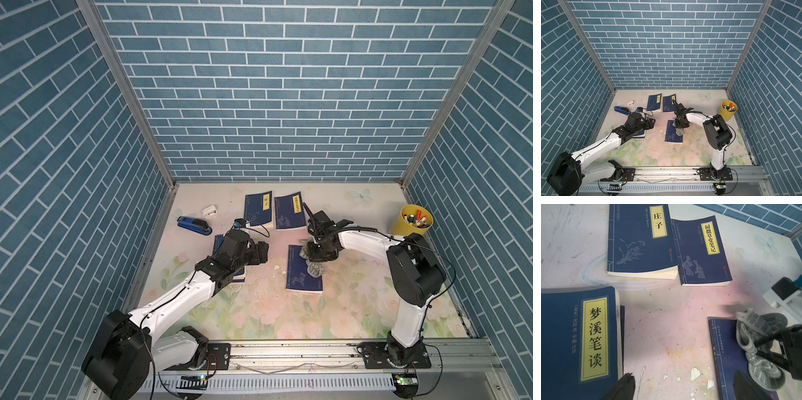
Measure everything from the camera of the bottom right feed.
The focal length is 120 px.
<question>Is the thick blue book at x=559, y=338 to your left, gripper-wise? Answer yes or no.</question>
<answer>yes</answer>
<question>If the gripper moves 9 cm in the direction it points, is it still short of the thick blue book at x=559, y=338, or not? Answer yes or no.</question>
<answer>no</answer>
